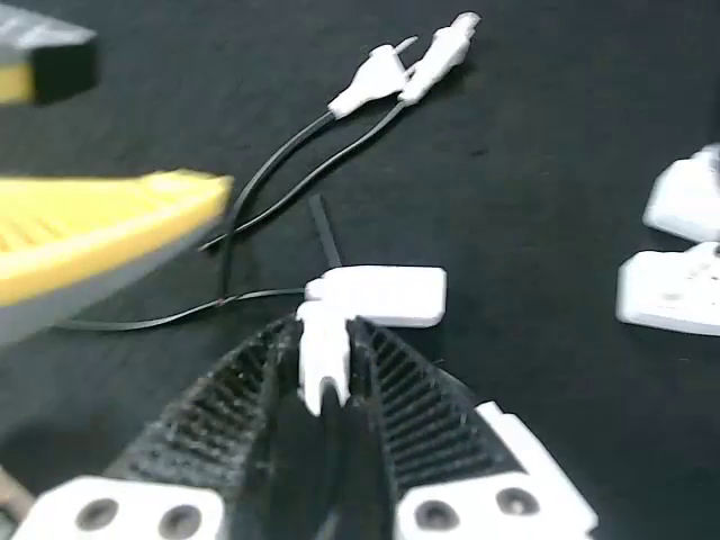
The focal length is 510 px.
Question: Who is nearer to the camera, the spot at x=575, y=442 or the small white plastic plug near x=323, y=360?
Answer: small white plastic plug near x=323, y=360

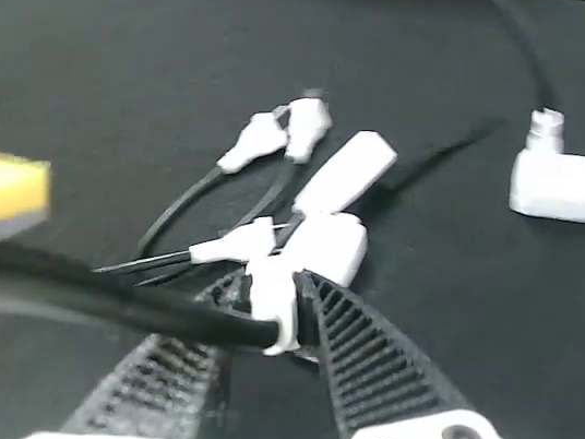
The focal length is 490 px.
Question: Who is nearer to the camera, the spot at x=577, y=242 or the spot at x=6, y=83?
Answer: spot at x=577, y=242

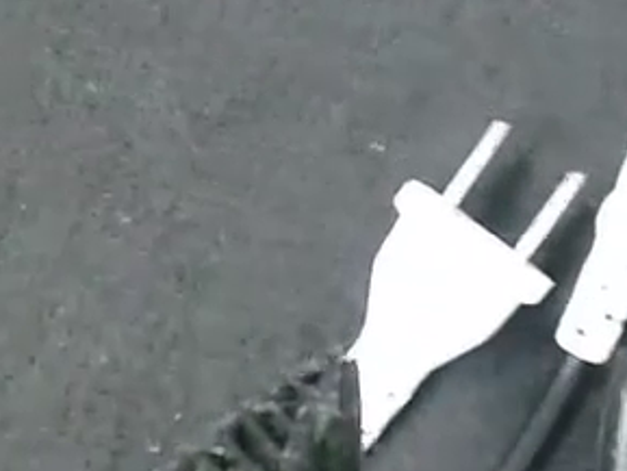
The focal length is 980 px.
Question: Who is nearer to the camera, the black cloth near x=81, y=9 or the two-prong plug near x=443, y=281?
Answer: two-prong plug

